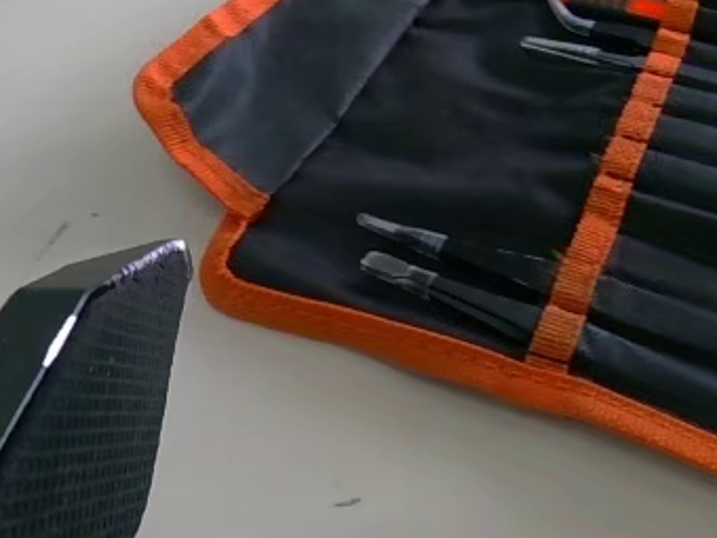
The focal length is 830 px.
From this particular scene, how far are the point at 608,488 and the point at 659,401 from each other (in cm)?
2.3

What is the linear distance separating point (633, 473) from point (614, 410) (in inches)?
0.55

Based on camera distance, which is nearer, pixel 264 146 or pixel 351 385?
pixel 351 385

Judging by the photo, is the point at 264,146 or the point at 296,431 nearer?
the point at 296,431

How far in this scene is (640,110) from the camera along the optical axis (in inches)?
9.07

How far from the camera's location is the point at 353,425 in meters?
0.183

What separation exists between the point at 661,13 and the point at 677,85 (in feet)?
0.125

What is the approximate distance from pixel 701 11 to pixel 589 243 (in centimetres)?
10.8

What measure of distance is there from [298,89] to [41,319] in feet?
0.614

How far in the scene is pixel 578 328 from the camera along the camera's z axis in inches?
7.36

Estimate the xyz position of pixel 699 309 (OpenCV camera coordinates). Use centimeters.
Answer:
(7.9, 0.9, 18.7)

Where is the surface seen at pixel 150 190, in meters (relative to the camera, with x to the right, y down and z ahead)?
(-0.060, -0.023, 0.239)

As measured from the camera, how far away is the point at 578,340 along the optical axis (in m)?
0.186

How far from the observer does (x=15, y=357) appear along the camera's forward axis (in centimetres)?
7.0

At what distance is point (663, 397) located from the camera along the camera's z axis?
6.89 inches

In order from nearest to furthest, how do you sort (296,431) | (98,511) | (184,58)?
(98,511)
(296,431)
(184,58)

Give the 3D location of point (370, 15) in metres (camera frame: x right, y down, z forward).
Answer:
(0.004, -0.086, 0.272)

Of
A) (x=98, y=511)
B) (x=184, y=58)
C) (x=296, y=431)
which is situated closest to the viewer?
(x=98, y=511)

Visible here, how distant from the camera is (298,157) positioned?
236 mm

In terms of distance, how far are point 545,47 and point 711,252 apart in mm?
95

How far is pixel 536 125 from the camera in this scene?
0.237m

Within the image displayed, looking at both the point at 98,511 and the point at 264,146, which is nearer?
the point at 98,511

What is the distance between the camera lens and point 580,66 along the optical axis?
0.253 meters
